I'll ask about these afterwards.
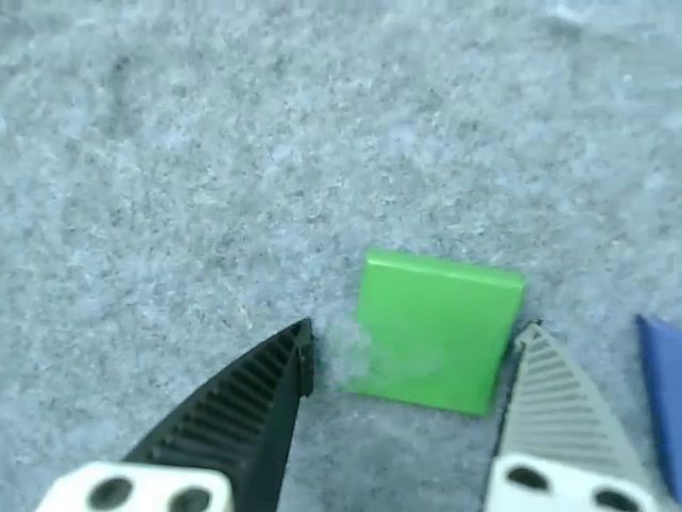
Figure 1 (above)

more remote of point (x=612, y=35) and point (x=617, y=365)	point (x=617, y=365)
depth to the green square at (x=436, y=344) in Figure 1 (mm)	108
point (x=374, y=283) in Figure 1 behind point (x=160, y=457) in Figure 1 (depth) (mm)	25
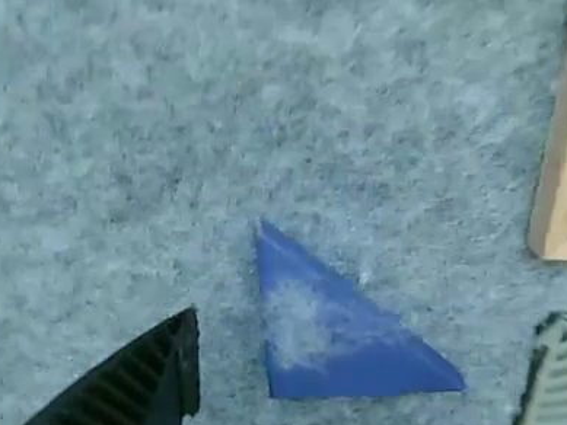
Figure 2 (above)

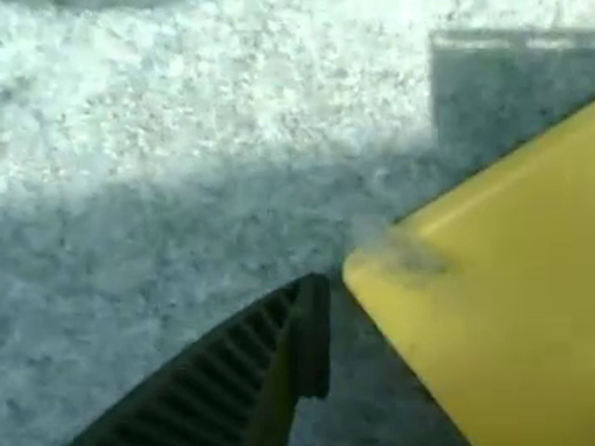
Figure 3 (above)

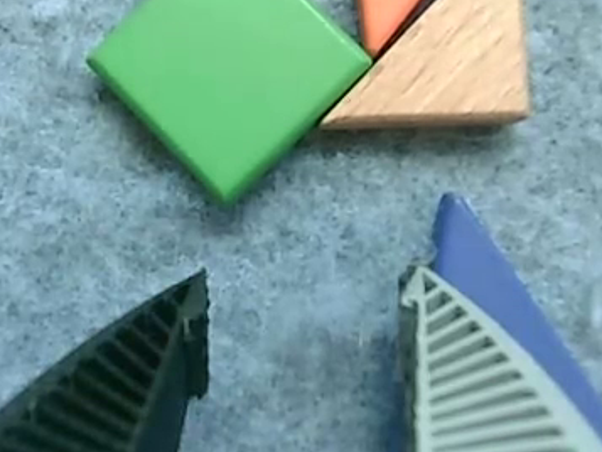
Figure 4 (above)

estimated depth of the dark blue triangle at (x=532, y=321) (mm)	127
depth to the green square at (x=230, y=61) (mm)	126
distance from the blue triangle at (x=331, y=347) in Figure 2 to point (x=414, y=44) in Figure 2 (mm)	74
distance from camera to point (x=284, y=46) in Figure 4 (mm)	126
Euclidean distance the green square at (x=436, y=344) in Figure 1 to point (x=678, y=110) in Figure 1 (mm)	68
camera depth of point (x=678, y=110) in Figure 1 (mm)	97
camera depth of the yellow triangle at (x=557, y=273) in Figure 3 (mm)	115
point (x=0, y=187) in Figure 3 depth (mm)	138
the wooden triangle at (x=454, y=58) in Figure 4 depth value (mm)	128
